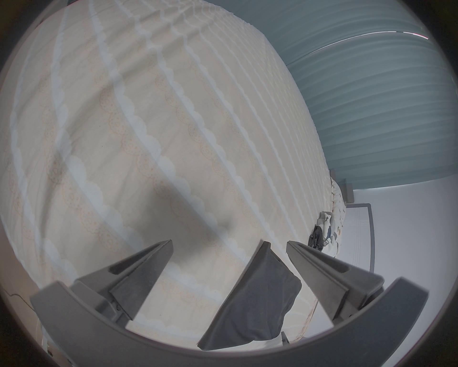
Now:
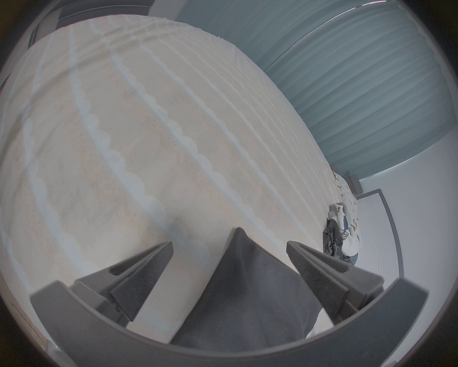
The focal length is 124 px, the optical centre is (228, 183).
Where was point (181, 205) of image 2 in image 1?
[236, 229]
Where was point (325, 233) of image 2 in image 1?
[311, 237]
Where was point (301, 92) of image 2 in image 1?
[317, 96]
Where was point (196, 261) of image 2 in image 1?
[240, 260]
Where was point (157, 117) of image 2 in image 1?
[219, 161]
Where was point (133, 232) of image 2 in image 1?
[213, 250]
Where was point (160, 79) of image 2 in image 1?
[214, 108]
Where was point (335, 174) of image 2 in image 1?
[332, 181]
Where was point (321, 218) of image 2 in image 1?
[310, 225]
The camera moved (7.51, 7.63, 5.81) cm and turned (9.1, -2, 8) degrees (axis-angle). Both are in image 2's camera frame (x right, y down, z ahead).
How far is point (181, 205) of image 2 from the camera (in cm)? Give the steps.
In image 1: (236, 229)
Lens distortion: small
Corrected for the turn = (236, 229) rotated by (-9.1, 2, -8) degrees = (249, 251)
Parallax in x = 249 - 181 = 68 px
Pixels from centre = 249 - 228 = 21 px
Depth = (focal length × move right - pixels from centre × move ahead) / parallax = (124 × 7.51 - 21 × 5.81) / 68 = (931.24 - 122.01) / 68 = 809.23 / 68 = 11.9 cm
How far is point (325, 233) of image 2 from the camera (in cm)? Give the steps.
In image 1: (311, 237)
Lens distortion: too large to triangulate
Depth by eye ≈ 32.6 cm
